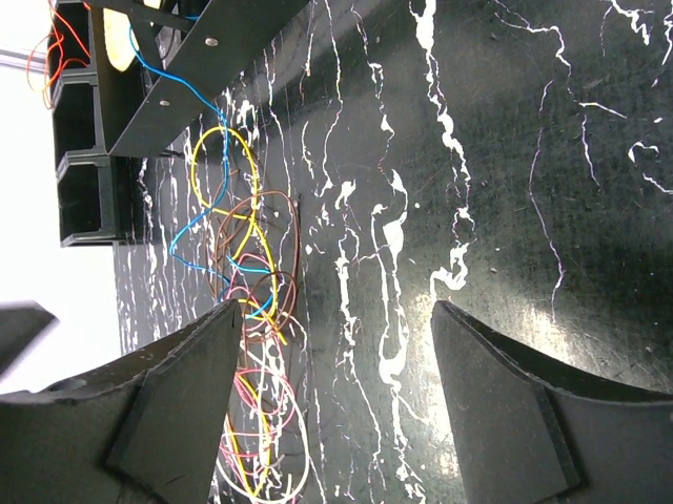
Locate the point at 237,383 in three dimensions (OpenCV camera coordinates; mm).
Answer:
(-96, 119, 382)

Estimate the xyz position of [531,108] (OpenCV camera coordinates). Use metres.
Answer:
(0.079, -0.061, 0.168)

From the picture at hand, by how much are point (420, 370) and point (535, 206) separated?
10.3 centimetres

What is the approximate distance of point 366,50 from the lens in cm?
23.8

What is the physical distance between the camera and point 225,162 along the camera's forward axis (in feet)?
1.247

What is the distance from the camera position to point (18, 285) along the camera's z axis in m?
0.704

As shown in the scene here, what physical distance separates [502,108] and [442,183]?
43 millimetres

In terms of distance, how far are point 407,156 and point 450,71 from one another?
4.6 centimetres

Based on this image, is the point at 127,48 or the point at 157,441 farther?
the point at 127,48

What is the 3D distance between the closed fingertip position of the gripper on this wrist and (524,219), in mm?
90

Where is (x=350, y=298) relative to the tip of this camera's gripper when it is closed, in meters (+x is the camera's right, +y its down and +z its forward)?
(0.008, 0.007, 0.109)

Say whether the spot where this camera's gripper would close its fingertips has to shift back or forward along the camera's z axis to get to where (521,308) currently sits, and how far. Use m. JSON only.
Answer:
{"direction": "forward", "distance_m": 0.026}

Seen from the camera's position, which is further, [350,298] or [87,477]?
[350,298]

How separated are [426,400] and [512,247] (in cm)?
9.4

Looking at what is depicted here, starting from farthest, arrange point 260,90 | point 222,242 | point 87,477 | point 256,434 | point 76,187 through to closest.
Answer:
point 76,187, point 222,242, point 256,434, point 260,90, point 87,477

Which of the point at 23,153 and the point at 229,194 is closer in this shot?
the point at 229,194

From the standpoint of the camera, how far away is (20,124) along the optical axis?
2.394 feet

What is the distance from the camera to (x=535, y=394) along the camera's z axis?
0.232 ft

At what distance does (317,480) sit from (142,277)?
17.09 inches

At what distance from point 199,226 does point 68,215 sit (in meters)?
0.414

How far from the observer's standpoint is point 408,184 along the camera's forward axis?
21.9 cm

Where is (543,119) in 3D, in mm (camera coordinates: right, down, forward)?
(82, -55, 165)

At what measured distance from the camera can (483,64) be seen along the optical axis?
0.184 metres

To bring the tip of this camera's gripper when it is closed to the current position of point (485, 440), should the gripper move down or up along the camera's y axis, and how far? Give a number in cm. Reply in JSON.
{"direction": "down", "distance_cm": 2.3}

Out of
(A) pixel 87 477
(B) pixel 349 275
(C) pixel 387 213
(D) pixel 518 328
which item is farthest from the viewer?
(B) pixel 349 275

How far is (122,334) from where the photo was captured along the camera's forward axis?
0.718m

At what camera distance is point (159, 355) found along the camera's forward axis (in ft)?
0.305
